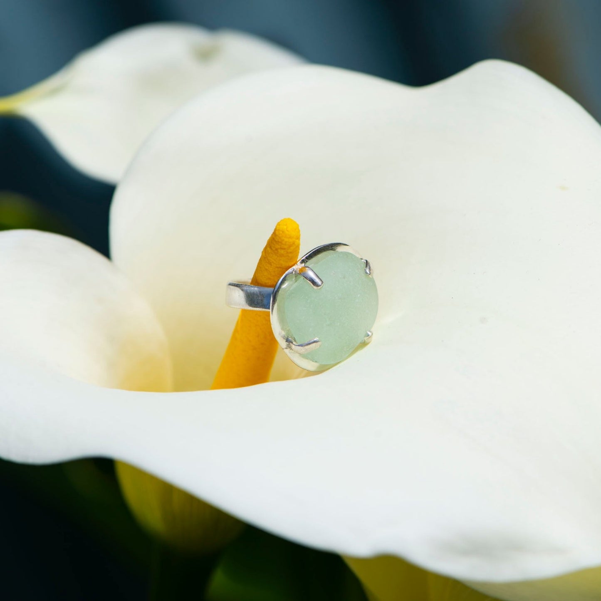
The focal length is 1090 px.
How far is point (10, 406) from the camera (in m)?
0.139
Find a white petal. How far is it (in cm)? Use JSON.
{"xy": [137, 88], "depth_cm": 26.6}
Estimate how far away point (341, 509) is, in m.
0.124
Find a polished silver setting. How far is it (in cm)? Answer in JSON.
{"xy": [270, 303], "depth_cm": 17.0}
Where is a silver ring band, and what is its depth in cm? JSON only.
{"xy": [248, 296], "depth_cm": 17.3}
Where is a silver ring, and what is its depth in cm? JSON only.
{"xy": [317, 306], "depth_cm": 16.5}
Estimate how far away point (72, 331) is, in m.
0.177
